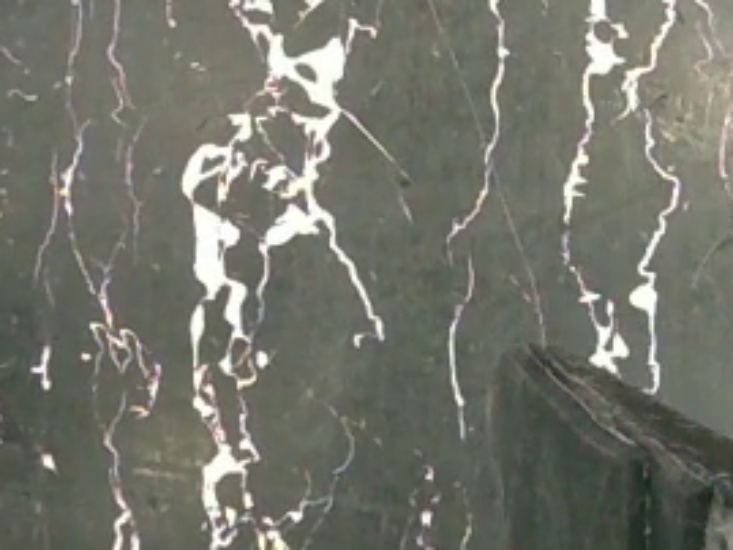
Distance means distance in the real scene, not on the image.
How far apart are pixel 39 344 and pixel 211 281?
0.255 ft

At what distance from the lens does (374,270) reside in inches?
14.71

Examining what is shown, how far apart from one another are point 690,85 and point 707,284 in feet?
0.179

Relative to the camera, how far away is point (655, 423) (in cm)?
11.5

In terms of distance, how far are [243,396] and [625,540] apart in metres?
0.294

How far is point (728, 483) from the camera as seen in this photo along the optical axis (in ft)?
0.320

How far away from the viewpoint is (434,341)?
0.366 meters

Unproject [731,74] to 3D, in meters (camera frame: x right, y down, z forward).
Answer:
(0.097, -0.054, 0.332)

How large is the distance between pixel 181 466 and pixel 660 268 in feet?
0.561

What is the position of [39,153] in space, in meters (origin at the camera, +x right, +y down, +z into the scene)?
(-0.122, -0.045, 0.426)

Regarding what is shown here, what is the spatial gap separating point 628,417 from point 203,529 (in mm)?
304

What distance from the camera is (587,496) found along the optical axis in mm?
115

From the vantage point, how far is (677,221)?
33.8 cm

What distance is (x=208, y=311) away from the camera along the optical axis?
39.8cm

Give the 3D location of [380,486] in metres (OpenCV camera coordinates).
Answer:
(0.003, 0.065, 0.374)

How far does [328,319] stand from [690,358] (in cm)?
10.9

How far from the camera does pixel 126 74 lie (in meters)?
0.410

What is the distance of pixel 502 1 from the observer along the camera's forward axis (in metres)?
0.356
